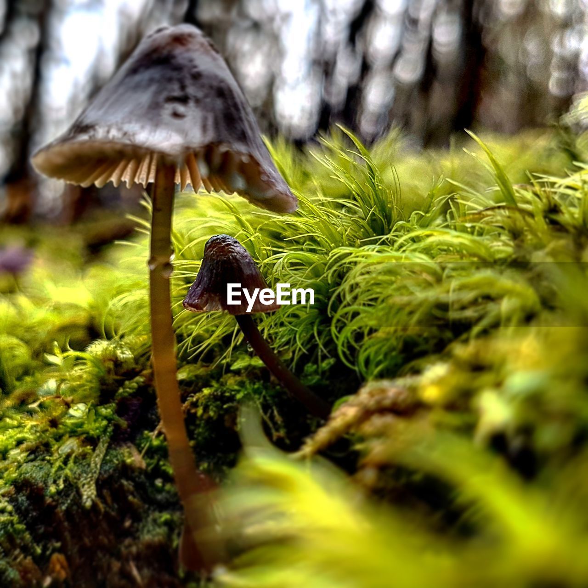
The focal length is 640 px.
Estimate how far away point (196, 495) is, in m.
0.058
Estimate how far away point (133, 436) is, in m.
0.073
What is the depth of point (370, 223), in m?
0.080
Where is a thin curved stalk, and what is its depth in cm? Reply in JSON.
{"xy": [169, 381], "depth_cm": 6.1}
